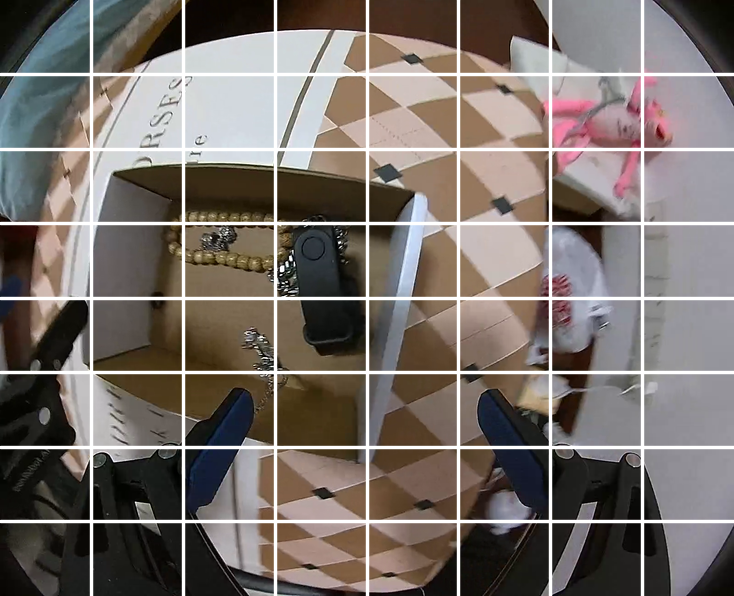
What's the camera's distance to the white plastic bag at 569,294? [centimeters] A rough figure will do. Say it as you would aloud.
forty-five centimetres
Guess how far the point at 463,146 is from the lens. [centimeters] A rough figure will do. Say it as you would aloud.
seventeen centimetres
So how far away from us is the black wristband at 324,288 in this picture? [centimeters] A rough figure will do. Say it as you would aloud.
thirteen centimetres
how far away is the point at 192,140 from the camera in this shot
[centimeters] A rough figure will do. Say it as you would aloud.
seventeen centimetres
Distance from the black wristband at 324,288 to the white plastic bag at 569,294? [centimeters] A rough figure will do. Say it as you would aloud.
fifty-three centimetres
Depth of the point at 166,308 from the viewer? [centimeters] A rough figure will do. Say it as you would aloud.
eighteen centimetres
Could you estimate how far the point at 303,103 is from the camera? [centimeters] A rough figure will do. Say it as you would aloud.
seventeen centimetres
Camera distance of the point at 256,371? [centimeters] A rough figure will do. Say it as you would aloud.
eighteen centimetres
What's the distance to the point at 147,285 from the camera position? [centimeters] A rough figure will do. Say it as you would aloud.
sixteen centimetres
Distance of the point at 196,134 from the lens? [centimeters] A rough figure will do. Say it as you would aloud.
seventeen centimetres
